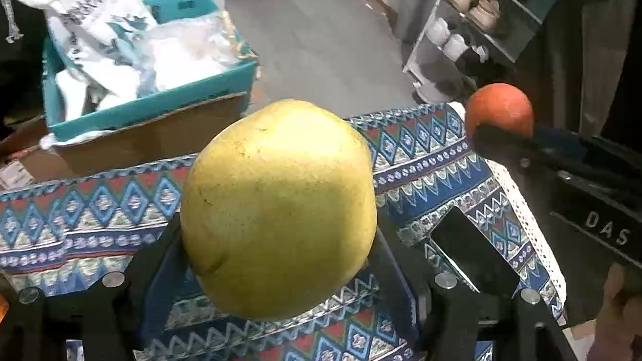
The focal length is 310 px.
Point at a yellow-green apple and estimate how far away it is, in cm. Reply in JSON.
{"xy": [278, 207], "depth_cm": 8.5}
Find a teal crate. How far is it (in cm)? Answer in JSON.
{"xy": [157, 107], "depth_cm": 45.1}
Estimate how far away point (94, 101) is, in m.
0.47
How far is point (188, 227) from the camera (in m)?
0.09
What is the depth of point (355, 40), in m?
1.31
